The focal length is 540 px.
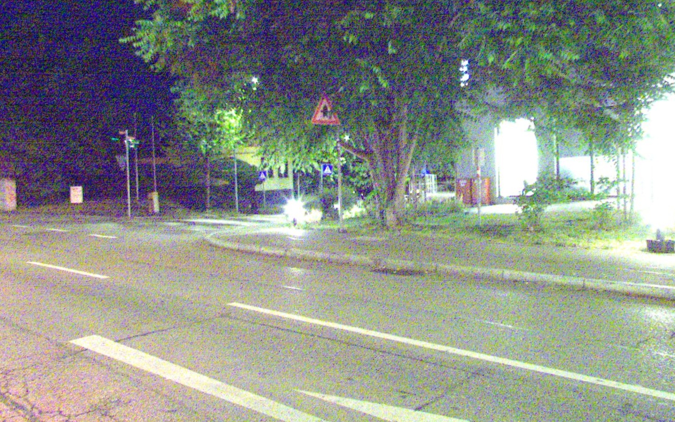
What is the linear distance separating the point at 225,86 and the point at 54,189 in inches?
896

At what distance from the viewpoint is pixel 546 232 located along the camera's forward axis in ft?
35.9

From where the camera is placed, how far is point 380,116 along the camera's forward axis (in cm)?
1286

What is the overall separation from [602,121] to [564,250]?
300 centimetres

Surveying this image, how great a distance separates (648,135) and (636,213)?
17.4 feet

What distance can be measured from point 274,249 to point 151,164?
1529 inches

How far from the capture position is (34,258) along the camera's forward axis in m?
10.9

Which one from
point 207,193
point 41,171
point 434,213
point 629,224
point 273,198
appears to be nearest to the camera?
point 629,224

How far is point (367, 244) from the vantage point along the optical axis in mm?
10653

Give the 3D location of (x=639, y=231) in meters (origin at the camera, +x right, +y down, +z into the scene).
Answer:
(6.13, 0.40, 10.83)

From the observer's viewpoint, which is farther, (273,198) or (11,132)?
(273,198)

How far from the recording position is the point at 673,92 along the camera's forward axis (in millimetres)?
11522

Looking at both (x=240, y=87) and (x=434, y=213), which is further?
(x=434, y=213)

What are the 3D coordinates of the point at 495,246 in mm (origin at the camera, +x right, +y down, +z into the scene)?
(2841, 609, 9629)

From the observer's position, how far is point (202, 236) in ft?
53.0

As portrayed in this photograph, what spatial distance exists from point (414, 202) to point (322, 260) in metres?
8.23

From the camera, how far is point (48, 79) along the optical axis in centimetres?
3237

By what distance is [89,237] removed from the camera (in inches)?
616

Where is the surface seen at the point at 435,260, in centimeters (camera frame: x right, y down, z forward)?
(158, 77, 872)

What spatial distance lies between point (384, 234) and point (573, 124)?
5207 millimetres

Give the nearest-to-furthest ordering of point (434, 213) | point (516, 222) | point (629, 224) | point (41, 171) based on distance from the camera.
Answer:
point (629, 224) < point (516, 222) < point (434, 213) < point (41, 171)

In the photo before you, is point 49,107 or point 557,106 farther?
point 49,107

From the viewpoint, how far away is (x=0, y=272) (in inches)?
363
